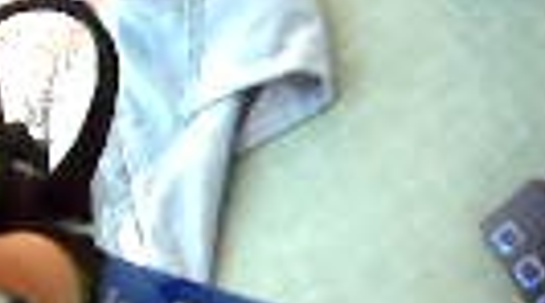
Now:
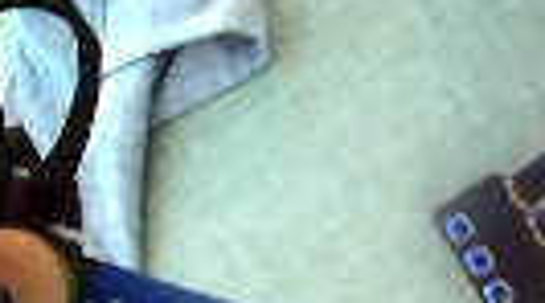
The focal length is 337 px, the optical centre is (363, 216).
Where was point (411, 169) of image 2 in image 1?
[461, 188]
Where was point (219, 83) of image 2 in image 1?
[291, 118]
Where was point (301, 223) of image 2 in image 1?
[358, 241]
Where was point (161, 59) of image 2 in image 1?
[245, 98]
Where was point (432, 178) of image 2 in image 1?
[480, 194]
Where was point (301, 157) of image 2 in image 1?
[360, 180]
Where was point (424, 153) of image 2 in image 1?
[473, 172]
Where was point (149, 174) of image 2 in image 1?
[228, 197]
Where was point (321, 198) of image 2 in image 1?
[378, 218]
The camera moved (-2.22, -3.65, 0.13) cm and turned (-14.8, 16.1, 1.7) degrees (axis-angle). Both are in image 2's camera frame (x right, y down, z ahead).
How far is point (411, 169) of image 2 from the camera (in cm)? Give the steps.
In image 1: (461, 188)
Lens distortion: small
Corrected for the turn = (461, 188) rotated by (14.8, -16.1, -1.7) degrees = (364, 97)
Parallax in y = 97 − 169 = -72 px
Pixels from centre = 97 − 216 = -119 px
Depth = (focal length × move down − pixels from centre × move ahead) / parallax = (337 × (-3.65) − (-119) × 0.13) / (-72) = (-1230.05 − (-15.47)) / (-72) = -1214.58 / (-72) = 16.9 cm
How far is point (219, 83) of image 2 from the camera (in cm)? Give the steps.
In image 1: (291, 118)
Lens distortion: too large to triangulate
Depth ≈ 15.8 cm
